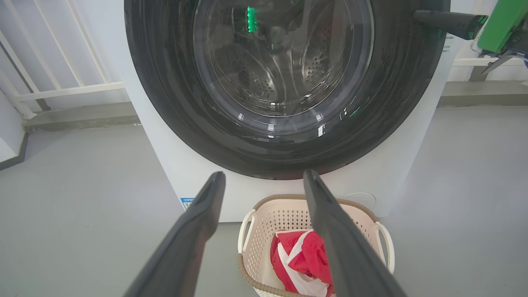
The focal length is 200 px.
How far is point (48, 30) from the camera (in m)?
0.98
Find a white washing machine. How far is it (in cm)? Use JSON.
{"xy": [194, 164], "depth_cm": 47.3}
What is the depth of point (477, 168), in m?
0.70
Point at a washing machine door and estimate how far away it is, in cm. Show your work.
Location: (164, 83)
Edge pixels: (144, 89), (425, 89)
Span in pixels = 425 - 144 = 281 px
Actual span ≈ 45.7 cm
Distance = focal length · actual span / span in pixels = 200 · 45.7 / 281 = 32.5 cm
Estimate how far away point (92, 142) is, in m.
1.13
